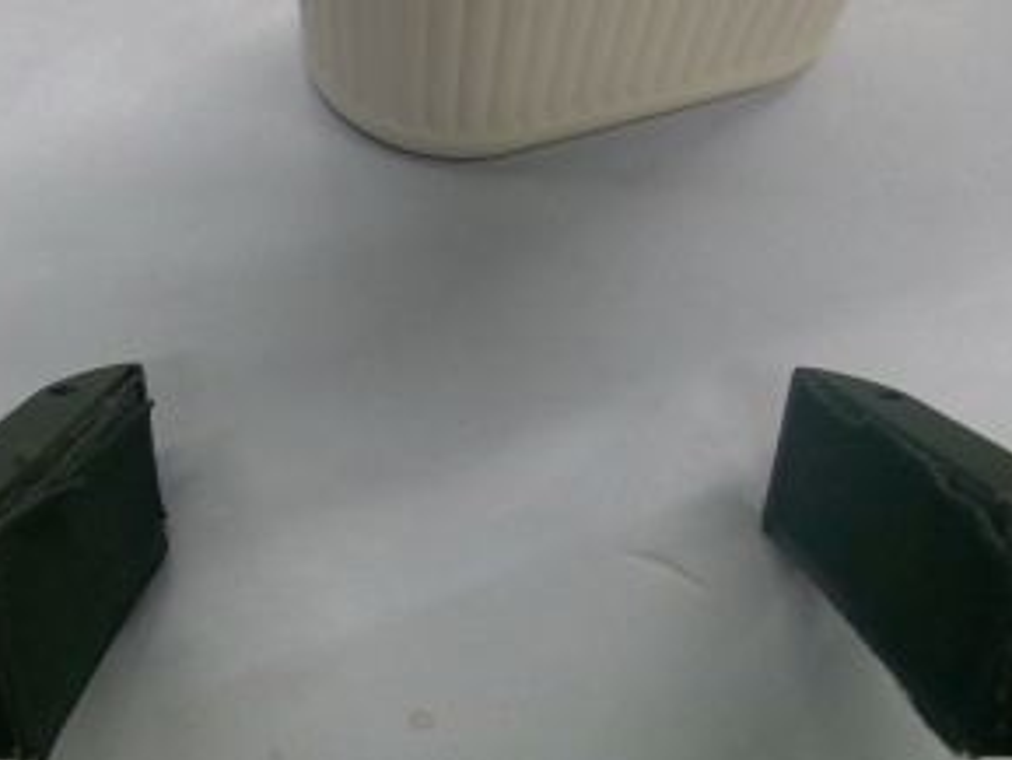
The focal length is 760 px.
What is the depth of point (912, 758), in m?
0.091
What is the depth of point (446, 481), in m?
0.105
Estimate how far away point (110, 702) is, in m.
0.093
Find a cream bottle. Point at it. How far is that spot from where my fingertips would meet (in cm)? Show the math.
Where the fingertips would meet: at (485, 434), depth ≈ 11.2 cm
Cream bottle: at (569, 71), depth ≈ 11.7 cm
Forward = object depth − fingertip depth = 11.7 − 11.2 = 0.5 cm
Right of the fingertips ≈ 1.4 cm
Down from the fingertips ≈ -5.6 cm
Distance = √(forward² + right² + down²) = √(0.5² + 1.4² + (-5.6)²) = 5.8 cm
